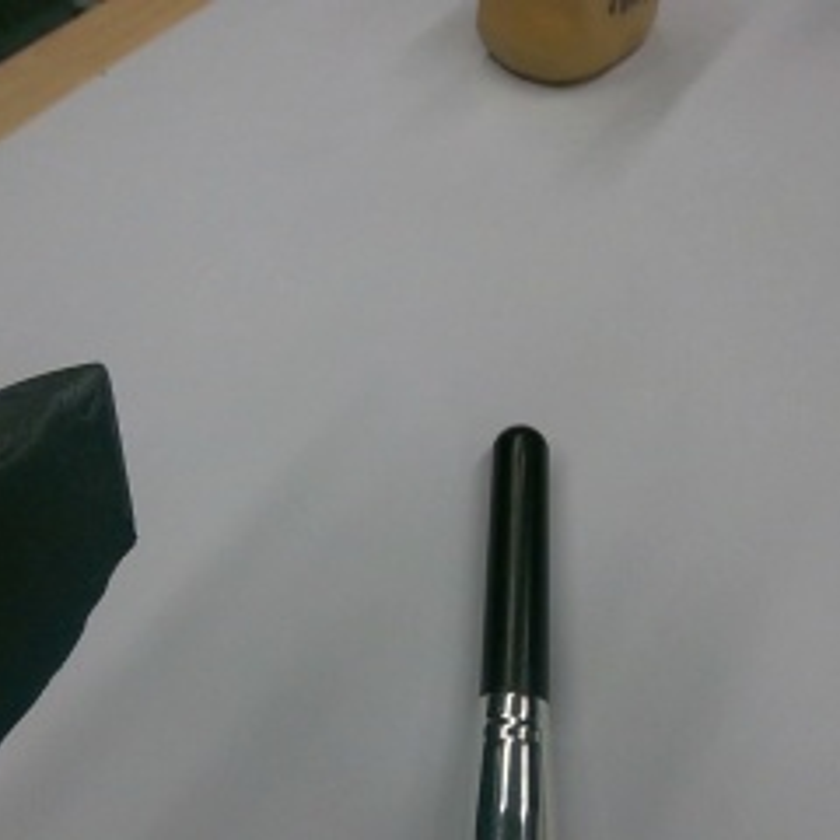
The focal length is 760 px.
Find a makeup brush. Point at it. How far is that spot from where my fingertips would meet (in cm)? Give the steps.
Where the fingertips would meet: pixel (502, 433), depth ≈ 11.2 cm
Makeup brush: pixel (516, 593), depth ≈ 19.2 cm
Ahead = object depth − fingertip depth = 19.2 − 11.2 = 8.0 cm
Right of the fingertips ≈ 1.1 cm
Down from the fingertips ≈ 4.2 cm
Distance = √(ahead² + right² + down²) = √(8.0² + 1.1² + 4.2²) = 9.1 cm
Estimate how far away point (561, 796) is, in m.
0.178
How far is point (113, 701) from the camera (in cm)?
19.9
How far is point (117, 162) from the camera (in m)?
0.337
